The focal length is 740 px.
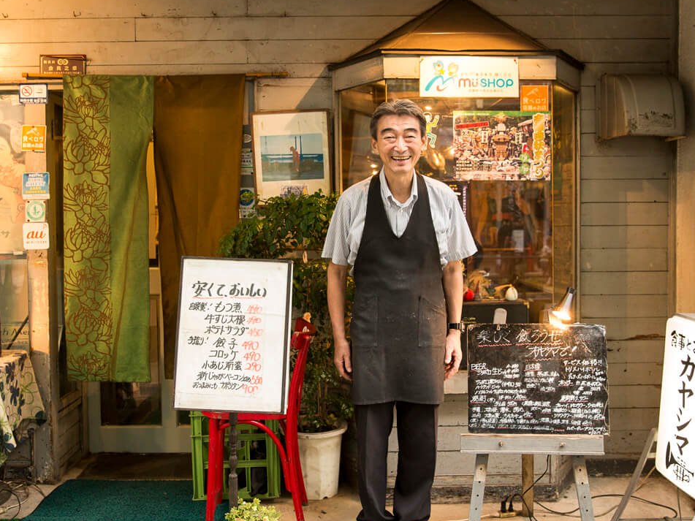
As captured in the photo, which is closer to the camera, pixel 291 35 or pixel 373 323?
pixel 373 323

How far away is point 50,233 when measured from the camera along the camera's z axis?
206 inches

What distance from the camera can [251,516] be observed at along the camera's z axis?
384 centimetres

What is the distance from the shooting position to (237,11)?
17.3 feet

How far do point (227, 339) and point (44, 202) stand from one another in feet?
7.03

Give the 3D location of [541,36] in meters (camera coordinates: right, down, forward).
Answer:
(1.39, -1.61, 5.46)

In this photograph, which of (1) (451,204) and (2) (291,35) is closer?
(1) (451,204)

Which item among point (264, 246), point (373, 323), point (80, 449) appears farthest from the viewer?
point (80, 449)

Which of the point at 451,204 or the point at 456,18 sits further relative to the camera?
the point at 456,18

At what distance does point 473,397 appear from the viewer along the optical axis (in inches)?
158

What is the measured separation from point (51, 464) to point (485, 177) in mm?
3688

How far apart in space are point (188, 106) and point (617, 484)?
13.1 feet

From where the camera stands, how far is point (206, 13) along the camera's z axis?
528 cm

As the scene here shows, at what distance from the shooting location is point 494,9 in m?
5.43

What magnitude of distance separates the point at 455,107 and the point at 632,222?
5.15ft

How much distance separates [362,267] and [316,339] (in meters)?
1.08

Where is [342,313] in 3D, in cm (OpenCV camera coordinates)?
(-3, 29, 403)

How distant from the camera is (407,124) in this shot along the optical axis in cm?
376

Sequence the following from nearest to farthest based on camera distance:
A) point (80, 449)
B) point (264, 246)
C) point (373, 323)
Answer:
point (373, 323) < point (264, 246) < point (80, 449)

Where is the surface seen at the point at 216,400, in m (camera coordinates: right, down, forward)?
(-0.70, 0.75, 3.90)

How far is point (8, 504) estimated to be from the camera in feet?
15.7

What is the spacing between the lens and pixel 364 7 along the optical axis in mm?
5325

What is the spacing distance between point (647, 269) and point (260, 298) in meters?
3.06
